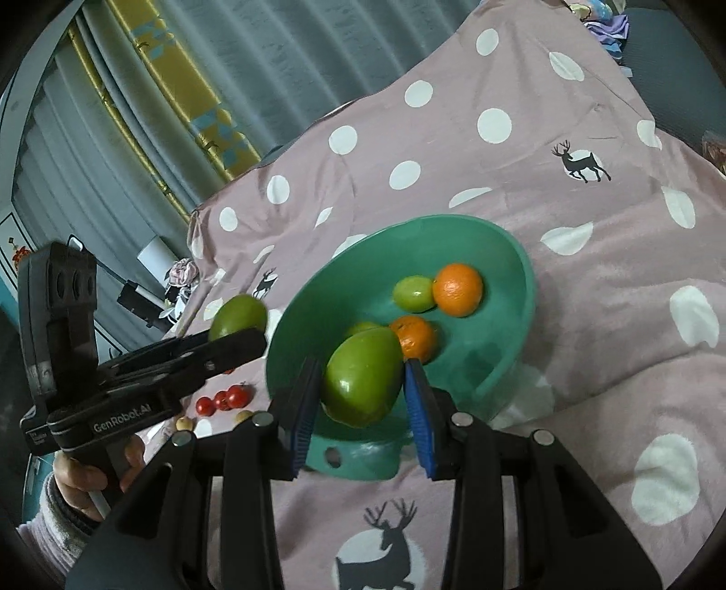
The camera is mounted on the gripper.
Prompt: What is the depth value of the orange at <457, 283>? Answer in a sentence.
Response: The depth of the orange at <457, 283> is 215mm.

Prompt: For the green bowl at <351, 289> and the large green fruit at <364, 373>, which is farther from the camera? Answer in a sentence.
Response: For the green bowl at <351, 289> versus the large green fruit at <364, 373>, the deeper object is the green bowl.

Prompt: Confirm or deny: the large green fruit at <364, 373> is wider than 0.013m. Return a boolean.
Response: True

